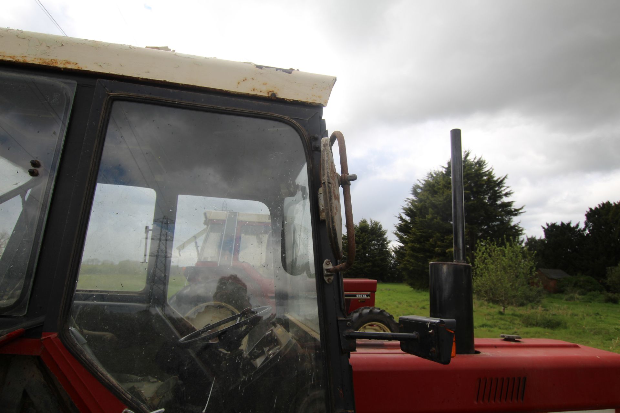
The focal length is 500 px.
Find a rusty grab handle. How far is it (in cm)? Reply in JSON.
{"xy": [347, 205], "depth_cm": 161.2}
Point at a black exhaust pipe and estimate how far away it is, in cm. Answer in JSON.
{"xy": [455, 272], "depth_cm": 220.2}
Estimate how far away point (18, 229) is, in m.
1.500
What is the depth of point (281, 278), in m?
1.671
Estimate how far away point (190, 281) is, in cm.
158.2
